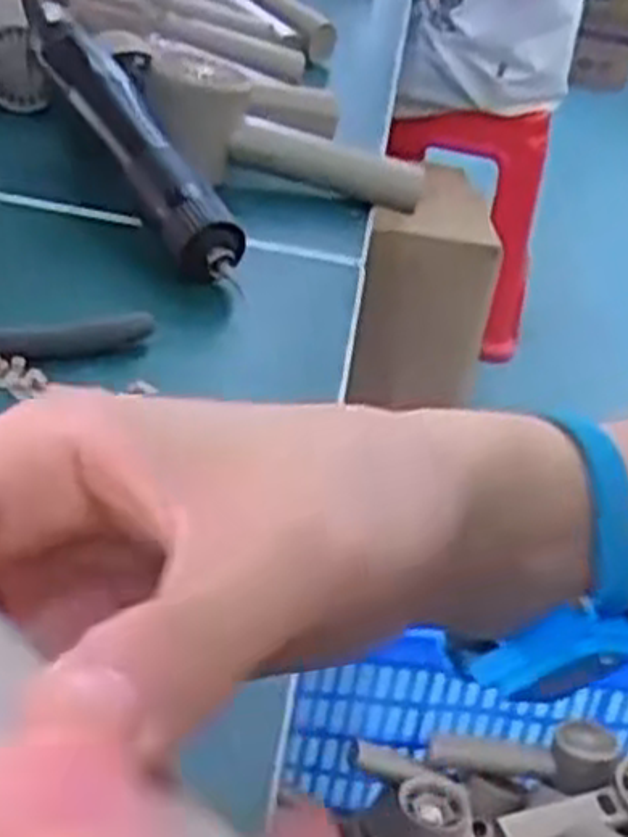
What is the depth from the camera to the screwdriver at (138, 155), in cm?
59.1
